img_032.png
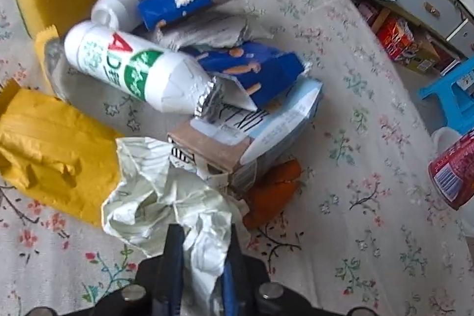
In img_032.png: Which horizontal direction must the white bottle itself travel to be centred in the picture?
right
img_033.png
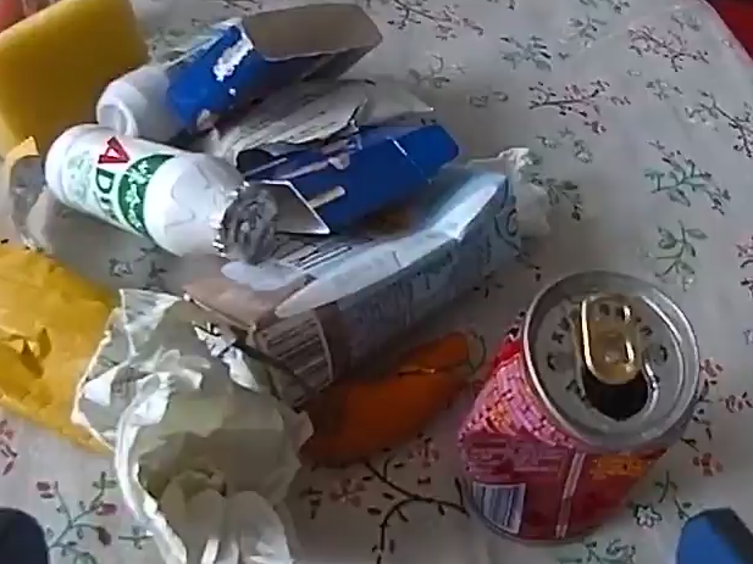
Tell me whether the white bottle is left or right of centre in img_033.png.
left
